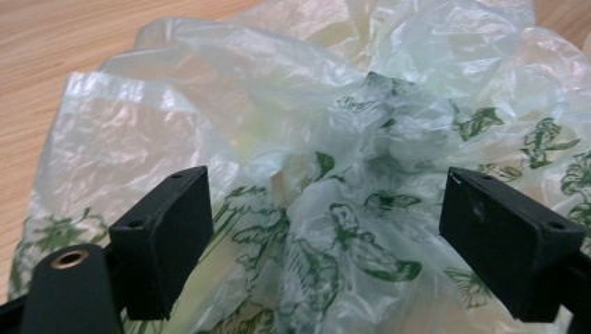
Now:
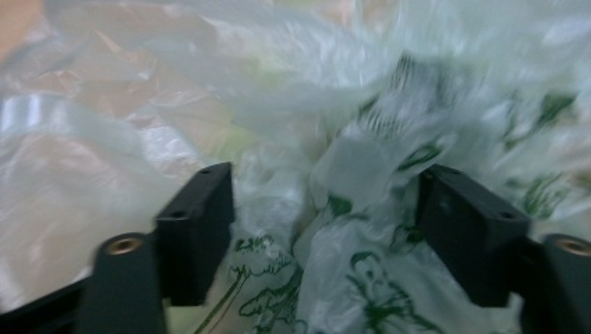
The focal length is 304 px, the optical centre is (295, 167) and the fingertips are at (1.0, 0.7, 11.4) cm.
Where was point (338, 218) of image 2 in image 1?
[323, 176]
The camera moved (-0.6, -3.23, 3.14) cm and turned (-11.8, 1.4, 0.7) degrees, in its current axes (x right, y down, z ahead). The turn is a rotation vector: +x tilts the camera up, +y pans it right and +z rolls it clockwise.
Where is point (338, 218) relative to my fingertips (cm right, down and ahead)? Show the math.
In image 1: (323, 176)
Lens distortion: small
Corrected for the turn = (323, 176) rotated by (11.8, -1.4, -0.7) degrees = (316, 113)
Parallax in y = 113 - 218 = -105 px
Pixels from centre = 113 - 167 = -54 px
Depth = (focal length × move down - pixels from centre × move ahead) / parallax = (304 × (-3.23) - (-54) × 3.14) / (-105) = (-981.92 - (-169.56)) / (-105) = -812.36 / (-105) = 7.7 cm
Right of the camera = (x - centre x) × depth / focal length = (338 - 295) × 7.7 / 304 = 1.1 cm
Down from the camera = (y - centre y) × depth / focal length = (218 - 167) × 7.7 / 304 = 1.3 cm
From the fingertips = (right, down, depth) - fingertips = (1.1, 1.3, 7.7) - (1.0, 0.7, 11.4) = (0.1, 0.6, -3.7) cm
If I closed now, would that point be between the fingertips? maybe
